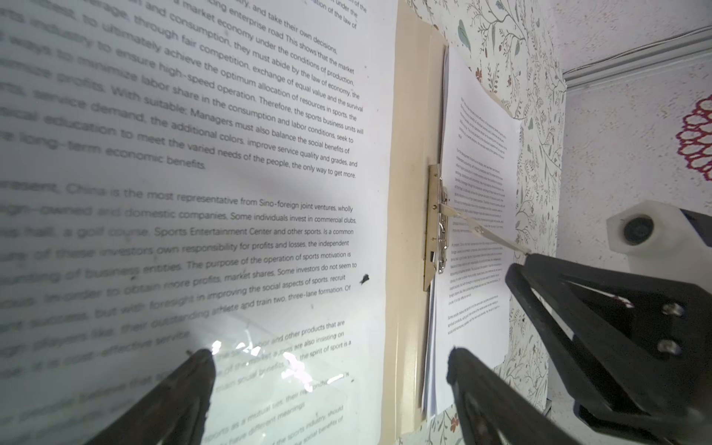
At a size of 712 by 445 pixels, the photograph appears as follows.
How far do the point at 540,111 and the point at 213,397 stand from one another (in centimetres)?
60.7

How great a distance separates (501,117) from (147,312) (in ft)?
1.290

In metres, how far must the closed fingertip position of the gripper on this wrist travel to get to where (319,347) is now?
0.048

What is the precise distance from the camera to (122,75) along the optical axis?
0.083m

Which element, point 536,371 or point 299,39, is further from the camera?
point 536,371

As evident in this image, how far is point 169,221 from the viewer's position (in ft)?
0.303

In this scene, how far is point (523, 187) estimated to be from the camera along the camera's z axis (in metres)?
0.396

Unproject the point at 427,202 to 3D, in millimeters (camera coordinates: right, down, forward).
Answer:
(77, -14, 206)

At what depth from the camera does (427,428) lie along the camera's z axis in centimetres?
22.6

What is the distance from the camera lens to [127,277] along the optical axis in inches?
3.36

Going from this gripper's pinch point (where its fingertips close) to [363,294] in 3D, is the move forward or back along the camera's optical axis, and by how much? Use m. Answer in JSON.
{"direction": "forward", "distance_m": 0.065}

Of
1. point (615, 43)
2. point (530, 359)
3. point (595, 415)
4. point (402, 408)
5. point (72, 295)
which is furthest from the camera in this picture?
point (615, 43)

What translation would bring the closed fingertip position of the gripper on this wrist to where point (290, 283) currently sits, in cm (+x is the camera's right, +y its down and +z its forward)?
(-2.1, -2.2, 3.1)

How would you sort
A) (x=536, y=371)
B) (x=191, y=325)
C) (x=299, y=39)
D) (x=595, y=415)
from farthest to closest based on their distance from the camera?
(x=536, y=371)
(x=595, y=415)
(x=299, y=39)
(x=191, y=325)

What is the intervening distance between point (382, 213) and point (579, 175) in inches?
28.74

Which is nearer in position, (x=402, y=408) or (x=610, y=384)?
(x=610, y=384)

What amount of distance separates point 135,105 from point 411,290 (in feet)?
0.625

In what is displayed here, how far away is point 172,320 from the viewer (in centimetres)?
9.4

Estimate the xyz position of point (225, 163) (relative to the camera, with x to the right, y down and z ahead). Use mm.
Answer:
(-46, -22, 104)

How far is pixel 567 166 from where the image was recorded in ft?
2.068

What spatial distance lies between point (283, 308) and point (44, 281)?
8.2 cm

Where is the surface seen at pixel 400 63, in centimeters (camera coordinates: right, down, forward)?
(4.7, -10.5, 17.7)

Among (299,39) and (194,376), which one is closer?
(194,376)

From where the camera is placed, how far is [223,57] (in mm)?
103

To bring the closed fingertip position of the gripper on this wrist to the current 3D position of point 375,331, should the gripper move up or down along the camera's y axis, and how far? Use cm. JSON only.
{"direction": "down", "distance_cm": 1.9}

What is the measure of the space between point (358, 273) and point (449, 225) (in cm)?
12.2

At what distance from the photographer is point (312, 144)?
13.1cm
